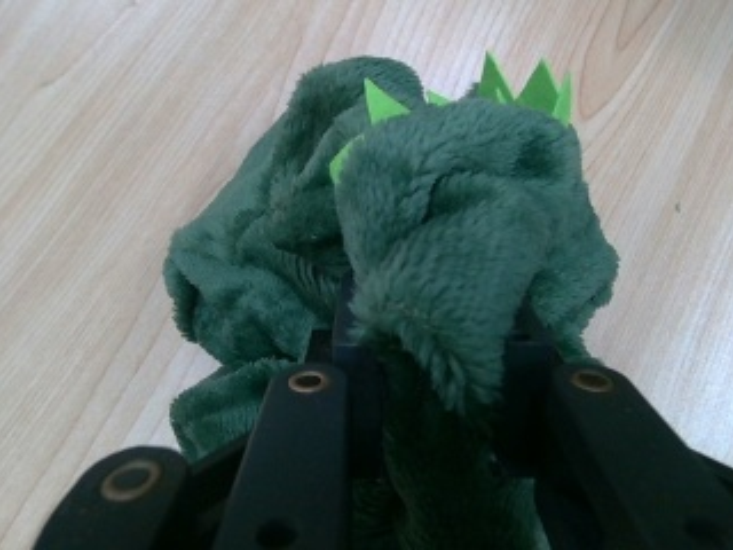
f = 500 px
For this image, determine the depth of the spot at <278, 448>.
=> 61 millimeters
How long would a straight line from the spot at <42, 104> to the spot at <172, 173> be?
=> 71 millimeters
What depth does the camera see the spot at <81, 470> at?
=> 193 millimeters
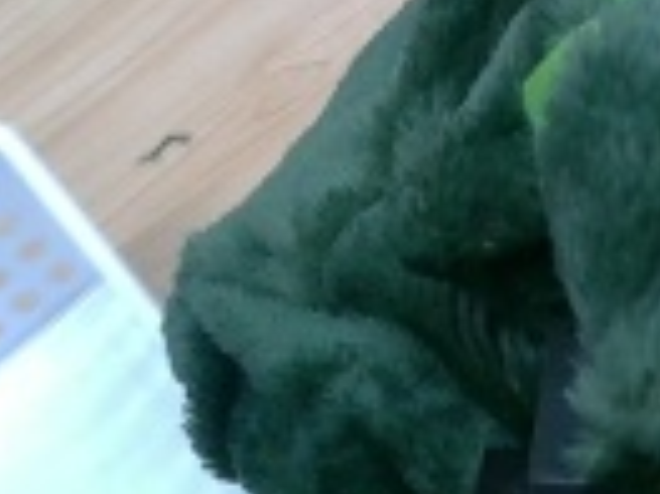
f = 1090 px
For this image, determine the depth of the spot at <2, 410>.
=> 378 millimeters
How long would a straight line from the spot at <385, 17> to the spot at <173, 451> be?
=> 168 millimeters
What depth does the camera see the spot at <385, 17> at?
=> 405 millimeters
